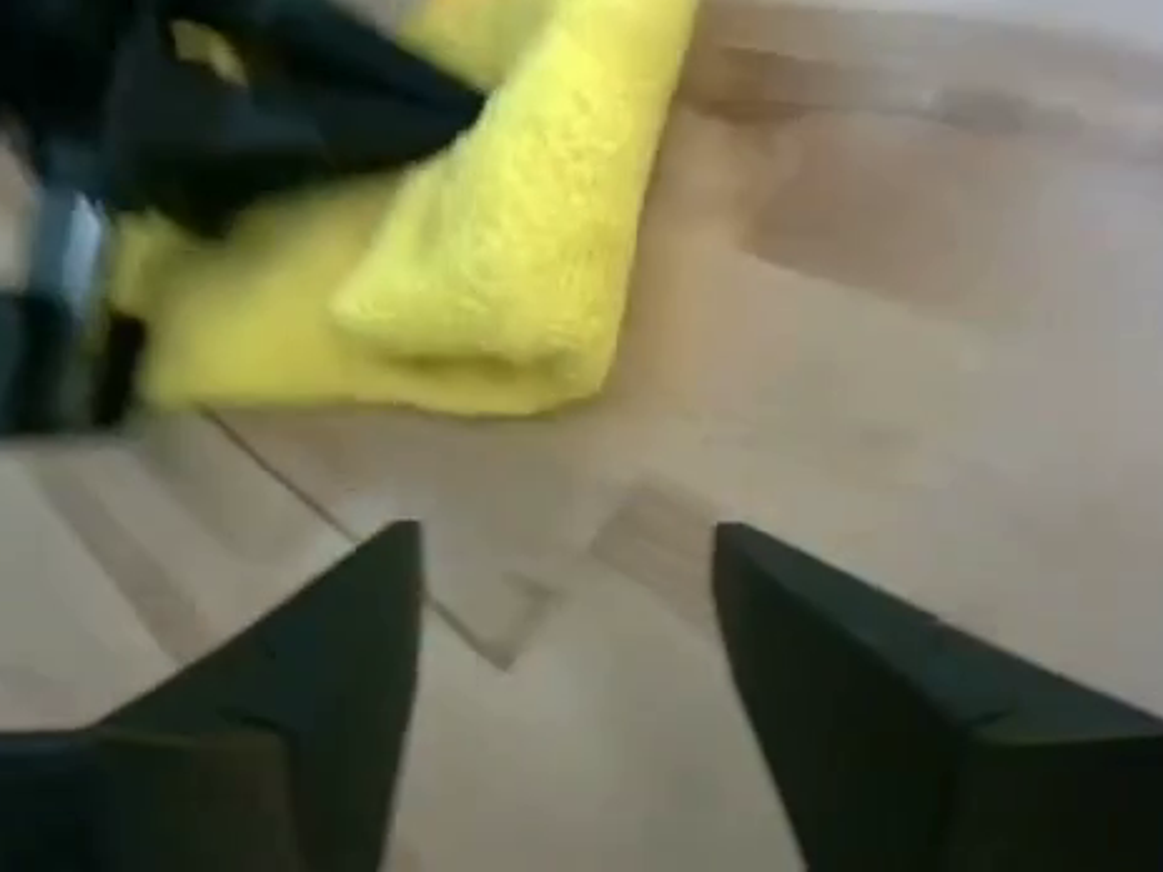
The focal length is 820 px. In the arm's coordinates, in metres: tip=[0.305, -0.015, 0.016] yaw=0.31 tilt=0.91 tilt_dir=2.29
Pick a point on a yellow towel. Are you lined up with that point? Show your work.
Yellow towel: pixel (419, 286)
Going straight down, the gripper lands at: (662, 602)
Offset right in the image: about -0.035 m
Offset up in the image: about 0.058 m
Image right, in the arm's axes = (cos(yaw), sin(yaw)) = (cos(0.31), sin(0.31)) = (0.952, 0.305)
Image up, in the arm's axes = (-sin(yaw), cos(yaw)) = (-0.305, 0.952)
Move = offset right * image right + offset up * image up = -0.035 * (0.952, 0.305) + 0.058 * (-0.305, 0.952) = (-0.051, 0.045) m
Goal = tip + move = (0.305, -0.015) + (-0.051, 0.045) = (0.254, 0.030) m
Length of the move = sqrt((-0.051)^2 + 0.045^2) = 0.068 m
Lined up (within 0.02 m)? 0.068 >= 0.02, so no
